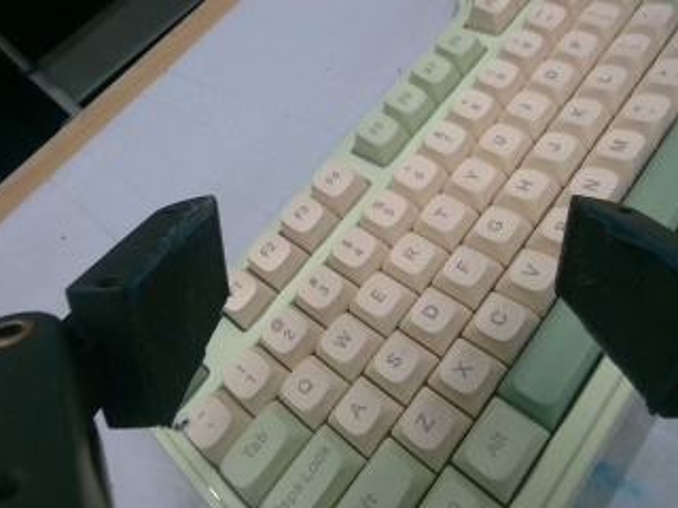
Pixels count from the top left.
Operator: Which has the larger depth value, the point at column 257, row 66 or the point at column 590, row 238?
Robot: point at column 257, row 66
Operator: Depth to the point at column 435, row 299, please. (Unit: cm) Digits only.
Robot: 14.8
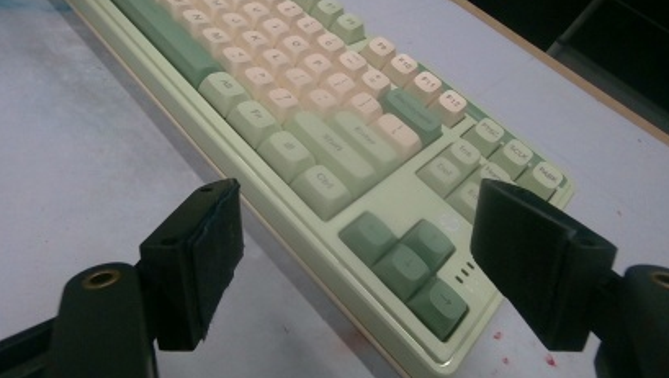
Operator: Which has the larger depth value, the point at column 139, row 164 or the point at column 365, row 64?
Robot: point at column 365, row 64
Operator: Depth to the point at column 43, row 148, please. (Unit: cm) Digits only.
Robot: 15.4
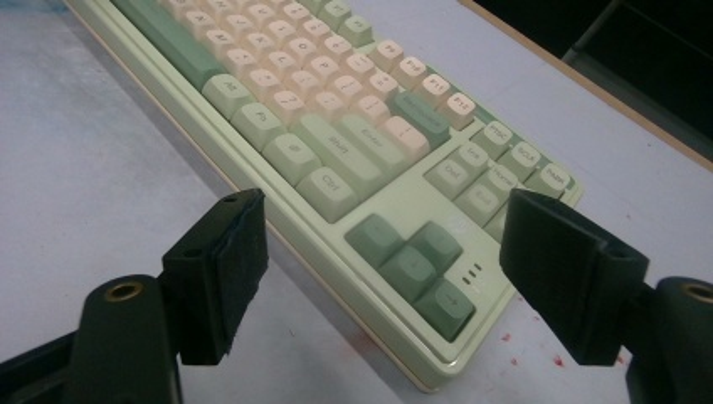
Operator: Which has the larger depth value, the point at column 214, row 135 or the point at column 456, row 142?
Robot: point at column 456, row 142
Operator: Depth to the point at column 505, row 103, please. (Unit: cm) Digits only.
Robot: 31.3
